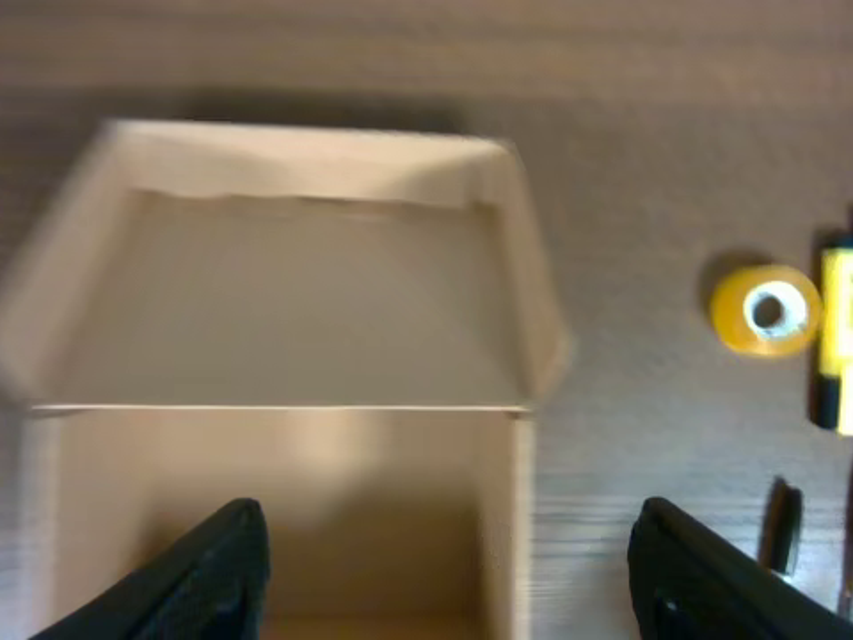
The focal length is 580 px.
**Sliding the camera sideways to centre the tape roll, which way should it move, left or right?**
Right.

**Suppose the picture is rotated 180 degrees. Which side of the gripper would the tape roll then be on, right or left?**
Left.

